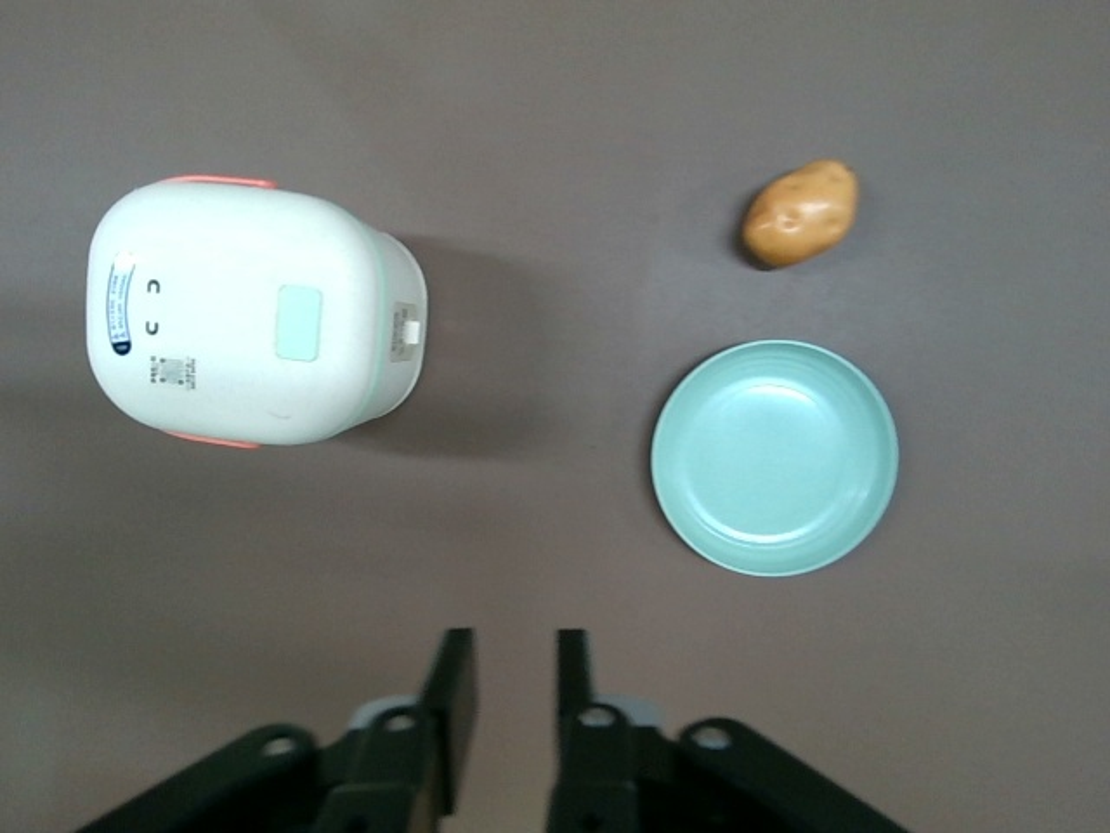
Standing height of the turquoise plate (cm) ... 2
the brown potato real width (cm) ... 6
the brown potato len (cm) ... 9
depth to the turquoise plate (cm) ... 56
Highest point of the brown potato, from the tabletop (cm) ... 5
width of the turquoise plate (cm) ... 20
